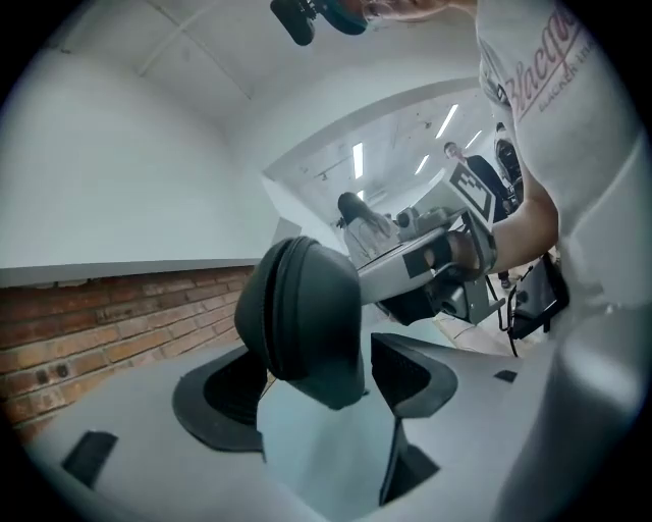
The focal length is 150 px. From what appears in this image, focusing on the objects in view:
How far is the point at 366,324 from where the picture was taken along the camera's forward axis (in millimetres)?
874

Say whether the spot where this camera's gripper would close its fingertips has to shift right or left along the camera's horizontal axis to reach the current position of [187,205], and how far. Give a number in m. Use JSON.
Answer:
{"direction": "left", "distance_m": 0.646}

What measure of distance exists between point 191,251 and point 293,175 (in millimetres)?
2785

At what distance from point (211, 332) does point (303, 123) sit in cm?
156.2

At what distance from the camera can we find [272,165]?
1156mm

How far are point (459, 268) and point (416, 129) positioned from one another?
4.239 m

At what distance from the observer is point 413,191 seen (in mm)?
3928

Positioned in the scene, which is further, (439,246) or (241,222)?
(241,222)

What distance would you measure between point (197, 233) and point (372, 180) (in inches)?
175.52

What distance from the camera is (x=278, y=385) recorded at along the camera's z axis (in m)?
0.611

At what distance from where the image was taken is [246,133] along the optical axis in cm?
117.4

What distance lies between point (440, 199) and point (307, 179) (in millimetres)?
3392

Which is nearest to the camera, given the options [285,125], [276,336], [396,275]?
[276,336]

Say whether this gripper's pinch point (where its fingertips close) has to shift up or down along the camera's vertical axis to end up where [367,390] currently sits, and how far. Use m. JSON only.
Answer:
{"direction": "down", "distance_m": 0.348}

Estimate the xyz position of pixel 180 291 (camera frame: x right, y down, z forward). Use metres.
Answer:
(-0.594, 0.127, 0.500)

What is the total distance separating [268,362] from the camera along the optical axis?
0.247ft

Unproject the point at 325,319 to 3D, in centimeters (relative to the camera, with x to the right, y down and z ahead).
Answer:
(0.1, 3.1, 7.9)

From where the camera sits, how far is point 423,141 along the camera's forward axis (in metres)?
2.884

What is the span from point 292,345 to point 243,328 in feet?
0.102

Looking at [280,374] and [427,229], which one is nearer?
[280,374]

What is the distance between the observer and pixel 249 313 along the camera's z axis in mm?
77

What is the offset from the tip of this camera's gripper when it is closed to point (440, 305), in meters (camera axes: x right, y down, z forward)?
(0.114, -0.007, 0.025)

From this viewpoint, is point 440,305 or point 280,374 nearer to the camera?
point 280,374

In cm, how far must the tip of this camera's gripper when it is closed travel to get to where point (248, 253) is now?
87.6

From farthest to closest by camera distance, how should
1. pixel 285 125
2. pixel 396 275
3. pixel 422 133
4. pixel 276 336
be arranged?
pixel 422 133 → pixel 285 125 → pixel 396 275 → pixel 276 336

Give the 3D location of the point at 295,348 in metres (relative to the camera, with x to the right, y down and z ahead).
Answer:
(-0.015, 0.046, 0.074)

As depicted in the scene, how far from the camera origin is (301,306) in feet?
0.250
